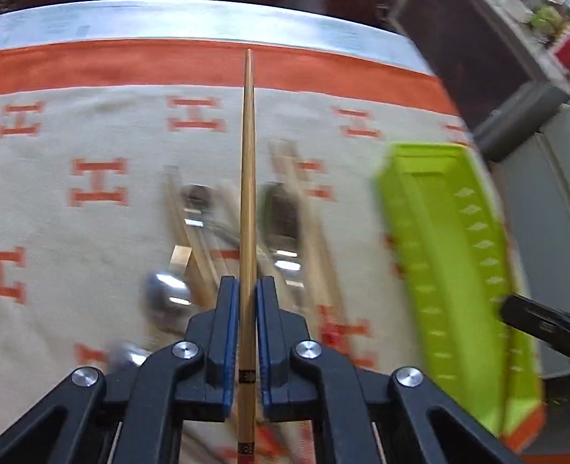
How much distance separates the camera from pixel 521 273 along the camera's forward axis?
35.2cm

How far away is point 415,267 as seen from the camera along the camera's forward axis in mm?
276

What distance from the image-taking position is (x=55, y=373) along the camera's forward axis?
0.169 metres

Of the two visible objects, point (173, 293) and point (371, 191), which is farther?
point (371, 191)

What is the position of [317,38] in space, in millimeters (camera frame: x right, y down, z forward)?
(49, -257, 388)

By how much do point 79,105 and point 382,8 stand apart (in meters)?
1.136

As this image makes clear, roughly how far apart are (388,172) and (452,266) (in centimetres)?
12.0

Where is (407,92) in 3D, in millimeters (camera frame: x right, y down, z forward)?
(171, -183, 398)

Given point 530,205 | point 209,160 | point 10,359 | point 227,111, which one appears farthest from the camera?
point 530,205

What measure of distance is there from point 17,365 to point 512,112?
3.140 feet

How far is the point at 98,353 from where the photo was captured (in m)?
0.186

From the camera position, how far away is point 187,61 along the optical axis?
0.300 metres

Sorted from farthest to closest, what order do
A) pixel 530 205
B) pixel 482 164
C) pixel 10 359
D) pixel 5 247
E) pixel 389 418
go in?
pixel 530 205 > pixel 482 164 > pixel 5 247 > pixel 10 359 > pixel 389 418

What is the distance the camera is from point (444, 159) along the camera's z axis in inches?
12.69

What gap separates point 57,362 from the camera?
17.3 cm

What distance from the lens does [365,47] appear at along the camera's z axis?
418 mm

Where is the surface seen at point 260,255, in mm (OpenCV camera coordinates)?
(-18, 17, 244)

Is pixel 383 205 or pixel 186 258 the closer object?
pixel 186 258

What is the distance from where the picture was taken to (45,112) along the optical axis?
0.229 meters

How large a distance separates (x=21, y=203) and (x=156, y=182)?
4.61 inches

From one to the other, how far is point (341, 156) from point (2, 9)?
0.610 meters

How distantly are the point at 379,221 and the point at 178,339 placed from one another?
200mm

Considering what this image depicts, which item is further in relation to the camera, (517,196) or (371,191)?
(517,196)
